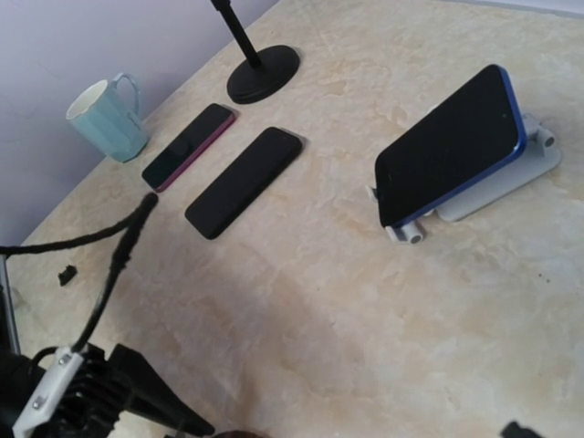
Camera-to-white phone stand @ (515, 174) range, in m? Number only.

0.350

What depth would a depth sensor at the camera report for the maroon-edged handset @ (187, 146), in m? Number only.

0.613

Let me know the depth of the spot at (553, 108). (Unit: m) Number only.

0.370

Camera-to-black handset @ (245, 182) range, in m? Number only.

0.500

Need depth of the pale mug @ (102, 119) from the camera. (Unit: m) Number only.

0.624

